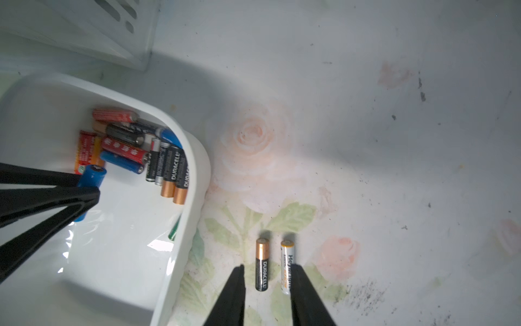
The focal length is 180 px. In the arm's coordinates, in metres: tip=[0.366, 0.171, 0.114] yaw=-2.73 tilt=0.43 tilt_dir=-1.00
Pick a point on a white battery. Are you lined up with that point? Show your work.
White battery: pixel (286, 245)
Spot straight below the gripper: (269, 214)
Offset right in the picture ≈ 0.018 m
Offset up in the picture ≈ -0.026 m
Picture right, in the arm's axes = (cos(yaw), sin(yaw)) = (cos(-2.73), sin(-2.73)) = (-0.916, -0.400)
Picture up, in the arm's axes = (-sin(yaw), cos(yaw)) = (0.400, -0.916)
Move = offset right × picture right + offset up × picture up = 0.018 × (-0.916, -0.400) + (-0.026) × (0.400, -0.916) = (-0.027, 0.017) m
Target = tip + move = (0.366, 0.171) + (-0.027, 0.017) = (0.339, 0.188) m
Length of the move = √((-0.027)² + 0.017²) = 0.032 m
Lined up (within 0.02 m)? 0.032 ≥ 0.02, so no
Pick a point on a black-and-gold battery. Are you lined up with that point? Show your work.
Black-and-gold battery: pixel (263, 242)
Spot straight below the gripper: (269, 214)
Offset right in the picture ≈ -0.005 m
Offset up in the picture ≈ -0.025 m
Picture right, in the arm's axes = (cos(yaw), sin(yaw)) = (cos(-2.73), sin(-2.73)) = (-0.916, -0.400)
Picture up, in the arm's axes = (-sin(yaw), cos(yaw)) = (0.400, -0.916)
Move = offset right × picture right + offset up × picture up = -0.005 × (-0.916, -0.400) + (-0.025) × (0.400, -0.916) = (-0.005, 0.025) m
Target = tip + move = (0.366, 0.171) + (-0.005, 0.025) = (0.361, 0.196) m
Length of the move = √((-0.005)² + 0.025²) = 0.025 m
Lined up (within 0.02 m)? 0.025 ≥ 0.02, so no
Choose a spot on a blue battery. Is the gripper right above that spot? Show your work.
Blue battery: pixel (125, 163)
Spot straight below the gripper: (269, 214)
Offset right in the picture ≈ -0.149 m
Offset up in the picture ≈ 0.050 m
Picture right, in the arm's axes = (cos(yaw), sin(yaw)) = (cos(-2.73), sin(-2.73)) = (-0.916, -0.400)
Picture up, in the arm's axes = (-sin(yaw), cos(yaw)) = (0.400, -0.916)
Move = offset right × picture right + offset up × picture up = -0.149 × (-0.916, -0.400) + 0.050 × (0.400, -0.916) = (0.156, 0.014) m
Target = tip + move = (0.366, 0.171) + (0.156, 0.014) = (0.522, 0.185) m
Length of the move = √(0.156² + 0.014²) = 0.157 m
Lined up (within 0.02 m)? 0.157 ≥ 0.02, so no
